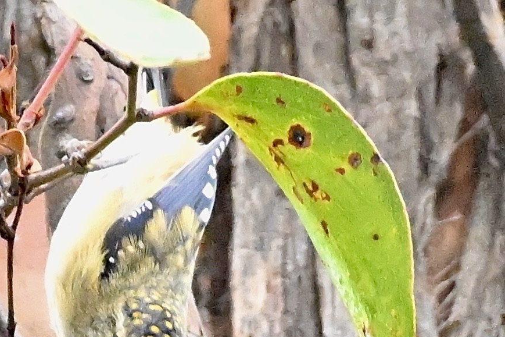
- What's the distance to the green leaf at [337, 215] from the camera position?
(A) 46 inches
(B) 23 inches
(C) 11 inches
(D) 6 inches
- C
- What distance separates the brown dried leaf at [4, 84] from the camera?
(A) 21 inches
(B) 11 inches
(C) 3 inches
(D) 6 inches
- B
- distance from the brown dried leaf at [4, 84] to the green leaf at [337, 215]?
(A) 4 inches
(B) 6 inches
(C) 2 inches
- A
